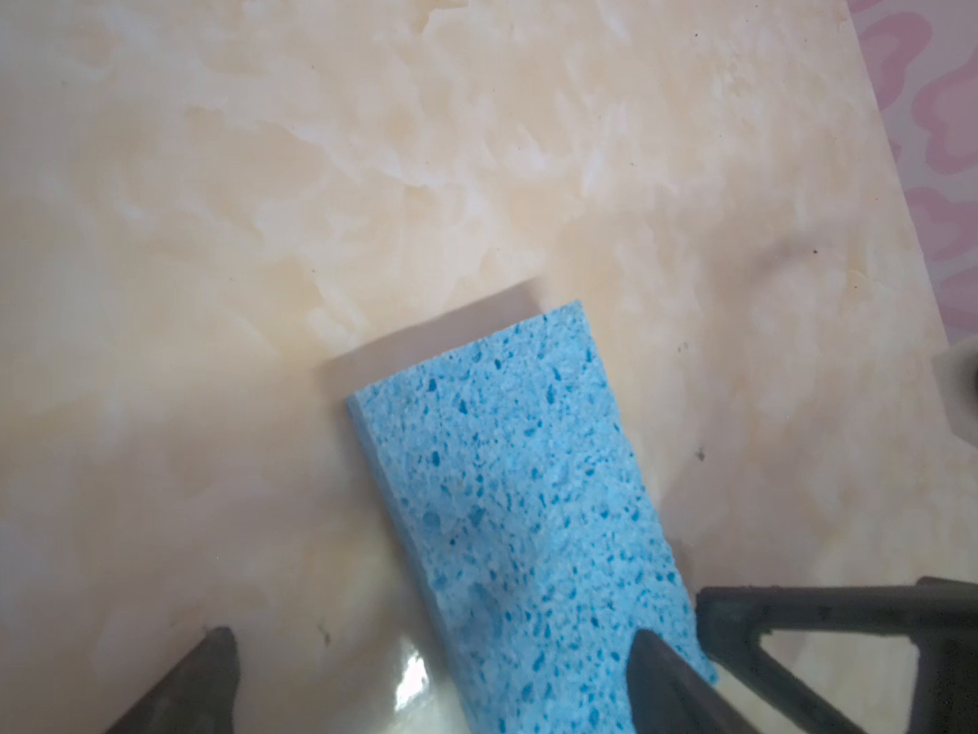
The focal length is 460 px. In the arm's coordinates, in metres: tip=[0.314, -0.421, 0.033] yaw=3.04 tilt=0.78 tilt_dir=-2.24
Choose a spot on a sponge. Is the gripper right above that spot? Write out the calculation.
Sponge: at (497, 447)
Going straight down, the gripper lands at: (381, 627)
Offset right in the picture ≈ 0.025 m
Offset up in the picture ≈ 0.041 m
Picture right, in the arm's axes = (cos(yaw), sin(yaw)) = (cos(3.04), sin(3.04)) = (-0.995, 0.101)
Picture up, in the arm's axes = (-sin(yaw), cos(yaw)) = (-0.101, -0.995)
Move = offset right * picture right + offset up * picture up = 0.025 * (-0.995, 0.101) + 0.041 * (-0.101, -0.995) = (-0.029, -0.038) m
New position = tip + move = (0.314, -0.421) + (-0.029, -0.038) = (0.285, -0.459) m
Length of the move = sqrt((-0.029)^2 + (-0.038)^2) = 0.048 m
Lined up (within 0.02 m)? 0.048 >= 0.02, so no
